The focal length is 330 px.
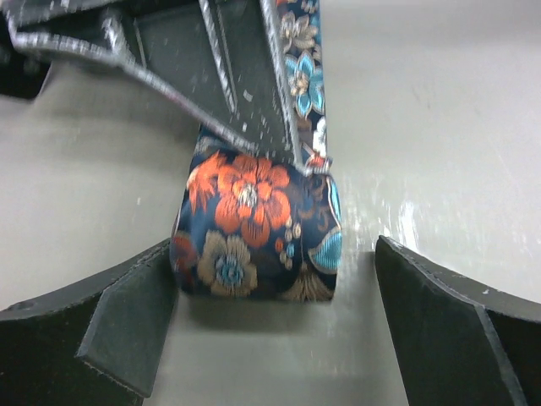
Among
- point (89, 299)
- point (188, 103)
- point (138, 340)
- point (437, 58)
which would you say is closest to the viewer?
point (89, 299)

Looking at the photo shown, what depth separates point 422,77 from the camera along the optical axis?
7.64 inches

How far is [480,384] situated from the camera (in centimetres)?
7.1

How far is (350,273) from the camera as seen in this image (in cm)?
15.0

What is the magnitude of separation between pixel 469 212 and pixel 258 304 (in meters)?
0.112

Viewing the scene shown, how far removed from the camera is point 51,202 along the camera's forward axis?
163 mm

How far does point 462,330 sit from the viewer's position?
0.077 metres

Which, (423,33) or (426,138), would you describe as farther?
(423,33)

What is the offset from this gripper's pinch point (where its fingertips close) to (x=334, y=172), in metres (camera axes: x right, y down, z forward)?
(0.030, -0.035, 0.020)

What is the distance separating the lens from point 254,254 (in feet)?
0.360

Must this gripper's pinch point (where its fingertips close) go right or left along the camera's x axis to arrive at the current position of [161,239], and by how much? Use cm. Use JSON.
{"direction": "left", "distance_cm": 5.5}

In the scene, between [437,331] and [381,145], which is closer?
[437,331]

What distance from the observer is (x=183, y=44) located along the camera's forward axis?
12.9cm

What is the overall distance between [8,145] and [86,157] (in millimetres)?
45

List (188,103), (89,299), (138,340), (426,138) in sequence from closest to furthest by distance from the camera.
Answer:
(89,299), (138,340), (188,103), (426,138)

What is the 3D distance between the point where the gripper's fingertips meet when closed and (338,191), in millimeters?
43

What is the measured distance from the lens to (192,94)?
0.129 metres

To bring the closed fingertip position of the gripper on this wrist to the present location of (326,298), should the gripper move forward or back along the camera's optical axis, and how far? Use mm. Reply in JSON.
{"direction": "back", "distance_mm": 35}

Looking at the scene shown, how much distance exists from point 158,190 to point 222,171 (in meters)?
0.062

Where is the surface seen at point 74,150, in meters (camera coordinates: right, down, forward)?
(-0.106, -0.028, 0.174)

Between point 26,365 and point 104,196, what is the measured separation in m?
0.116

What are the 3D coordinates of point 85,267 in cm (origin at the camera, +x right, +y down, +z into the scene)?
(-8.7, 3.0, 15.1)

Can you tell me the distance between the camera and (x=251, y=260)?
110 mm

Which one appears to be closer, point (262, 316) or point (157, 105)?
point (262, 316)

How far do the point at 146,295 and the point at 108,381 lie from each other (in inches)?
1.16

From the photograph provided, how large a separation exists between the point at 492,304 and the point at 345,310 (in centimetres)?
7.6

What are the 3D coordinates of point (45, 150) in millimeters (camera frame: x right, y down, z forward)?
(-123, -28, 174)
